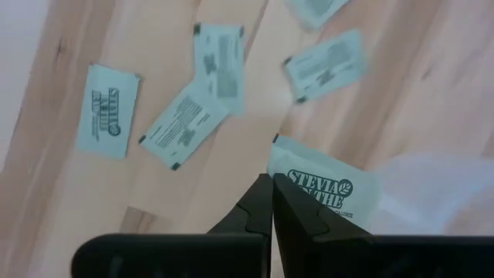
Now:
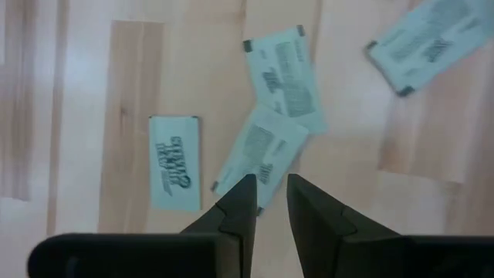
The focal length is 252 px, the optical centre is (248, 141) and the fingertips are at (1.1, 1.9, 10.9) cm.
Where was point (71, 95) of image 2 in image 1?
out of view
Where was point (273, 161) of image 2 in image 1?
[197, 128]
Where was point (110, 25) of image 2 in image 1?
out of view
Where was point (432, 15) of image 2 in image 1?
[328, 52]
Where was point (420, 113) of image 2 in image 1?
[307, 116]
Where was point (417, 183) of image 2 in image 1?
[295, 161]
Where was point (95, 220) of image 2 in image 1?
[4, 149]
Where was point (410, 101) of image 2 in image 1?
[302, 107]
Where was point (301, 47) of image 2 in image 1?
[238, 46]
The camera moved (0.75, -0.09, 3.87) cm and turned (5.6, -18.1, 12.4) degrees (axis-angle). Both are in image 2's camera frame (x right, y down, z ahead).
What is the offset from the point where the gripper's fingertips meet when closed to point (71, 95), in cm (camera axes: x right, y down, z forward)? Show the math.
Same point in image 1: out of view, so can't triangulate
Depth by eye ≈ 17.7 cm
Right of the camera ≈ -12.6 cm
Down from the camera ≈ -3.3 cm
From the fingertips = (right, down, depth) - fingertips = (-12.6, -3.3, 17.7) - (1.1, 1.9, 10.9) = (-13.7, -5.2, 6.8) cm
Would closing now pinch that exact spot? no
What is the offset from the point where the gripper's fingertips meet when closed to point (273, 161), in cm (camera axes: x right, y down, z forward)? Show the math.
Same point in image 1: (197, 128)
Lens distortion: small
Corrected for the turn = (197, 128) rotated by (-5.6, 18.1, -12.4) degrees = (278, 155)
Shift in y = 155 - 161 = -6 px, too small to triangulate
Depth by eye ≈ 15.2 cm
Right of the camera = (x - centre x) · depth / focal length = (273 - 248) · 15.2 / 252 = 1.5 cm
Down from the camera = (y - centre y) · depth / focal length = (161 - 141) · 15.2 / 252 = 1.2 cm
From the fingertips = (right, down, depth) - fingertips = (1.5, 1.2, 15.2) - (1.1, 1.9, 10.9) = (0.4, -0.7, 4.3) cm
Would closing now pinch that exact spot? no
